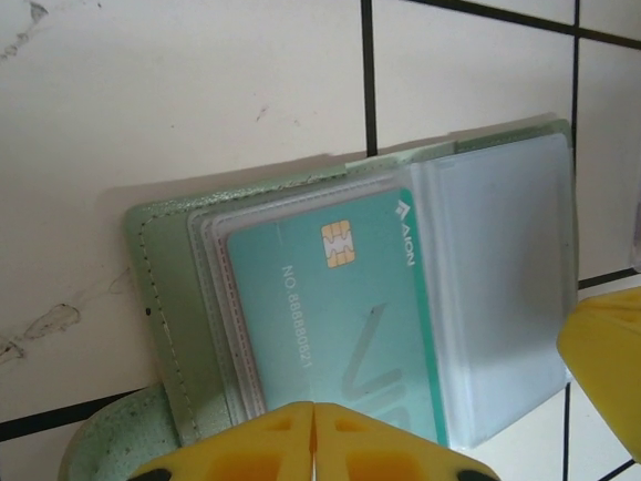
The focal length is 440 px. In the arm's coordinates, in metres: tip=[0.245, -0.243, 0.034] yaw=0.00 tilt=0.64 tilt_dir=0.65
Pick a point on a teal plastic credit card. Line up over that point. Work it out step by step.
Teal plastic credit card: pixel (330, 285)
Going straight down, the gripper lands at: (271, 390)
Error right in the picture: about 0.018 m
Error up in the picture: about 0.026 m
Picture right, in the arm's axes = (cos(yaw), sin(yaw)) = (cos(0.00), sin(0.00)) = (1.000, 0.000)
Picture up, in the arm's axes = (-sin(yaw), cos(yaw)) = (0.000, 1.000)
Move = error right * picture right + error up * picture up = 0.018 * (1.000, 0.000) + 0.026 * (0.000, 1.000) = (0.018, 0.026) m
New position = tip + move = (0.245, -0.243) + (0.018, 0.026) = (0.263, -0.217) m
Length of the move = sqrt(0.018^2 + 0.026^2) = 0.032 m
Lined up to begin with (within 0.02 m)? 0.032 >= 0.02, so no
